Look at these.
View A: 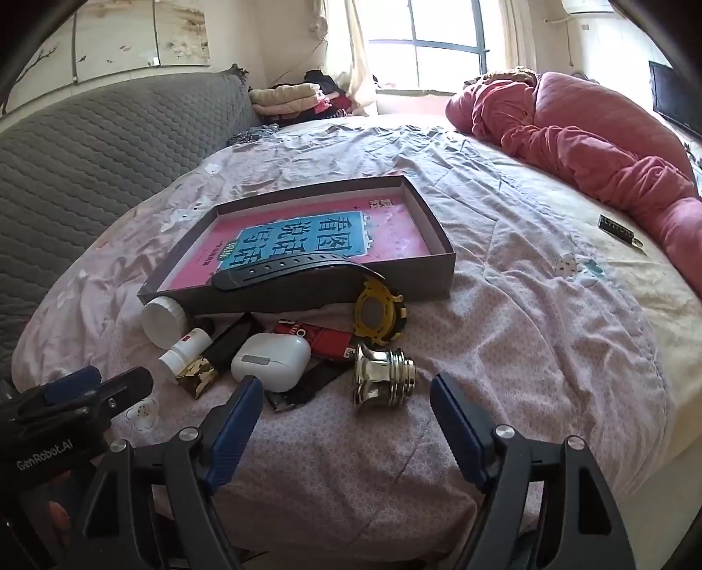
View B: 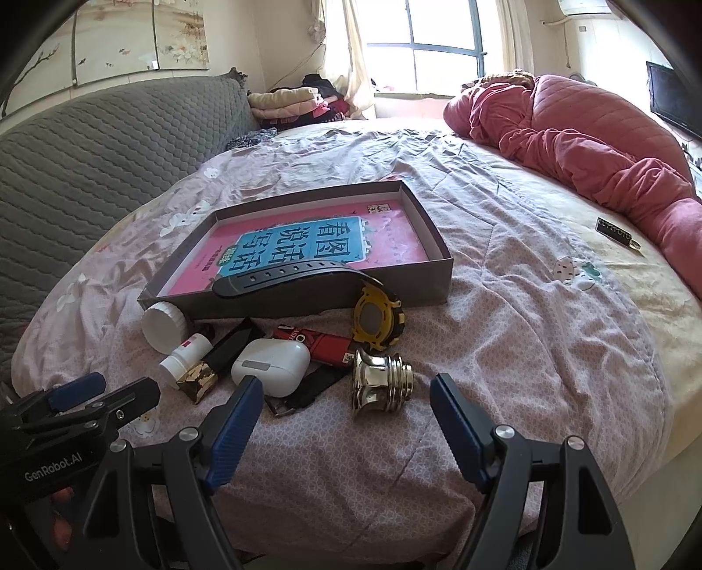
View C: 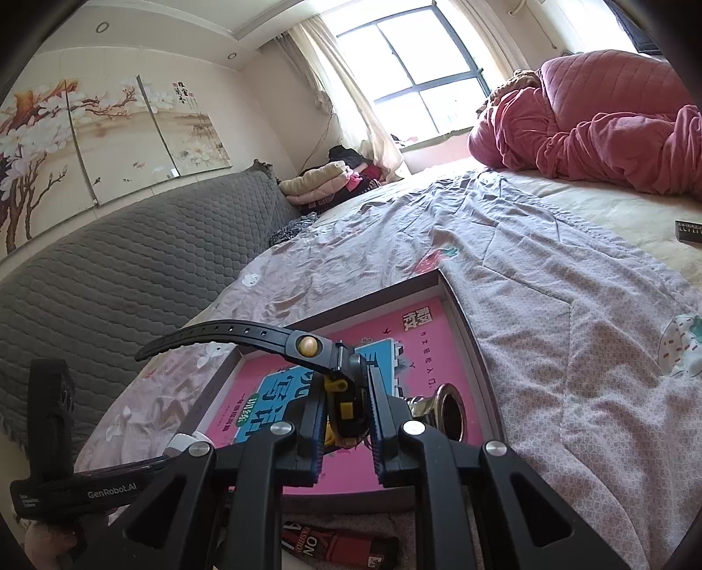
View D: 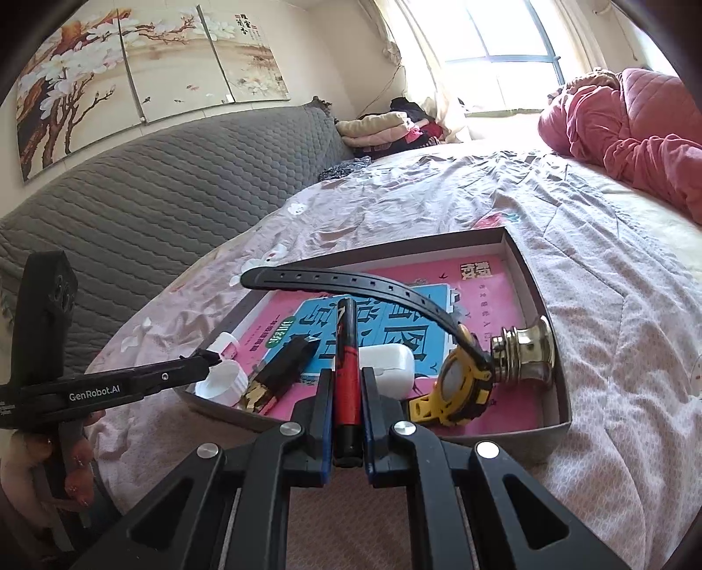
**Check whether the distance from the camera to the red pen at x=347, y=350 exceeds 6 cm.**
yes

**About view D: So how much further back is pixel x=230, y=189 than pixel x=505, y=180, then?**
48.1 cm

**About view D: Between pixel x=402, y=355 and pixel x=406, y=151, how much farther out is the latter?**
140.1 cm

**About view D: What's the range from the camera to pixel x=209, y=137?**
83.6 cm

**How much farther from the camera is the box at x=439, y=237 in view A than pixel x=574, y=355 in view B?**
7.8 cm

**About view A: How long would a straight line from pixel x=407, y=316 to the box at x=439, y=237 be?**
8.4 cm

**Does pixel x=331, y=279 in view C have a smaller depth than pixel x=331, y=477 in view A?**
no

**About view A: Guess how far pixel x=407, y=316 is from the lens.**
20.0 cm

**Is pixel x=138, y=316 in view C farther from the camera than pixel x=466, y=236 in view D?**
yes

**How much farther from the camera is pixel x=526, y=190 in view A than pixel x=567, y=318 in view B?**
22.5 cm

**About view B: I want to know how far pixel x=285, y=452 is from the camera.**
13.5 cm

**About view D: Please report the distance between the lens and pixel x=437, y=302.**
22.9 cm

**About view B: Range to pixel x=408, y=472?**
12.1 cm

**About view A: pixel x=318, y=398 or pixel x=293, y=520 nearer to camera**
pixel x=293, y=520

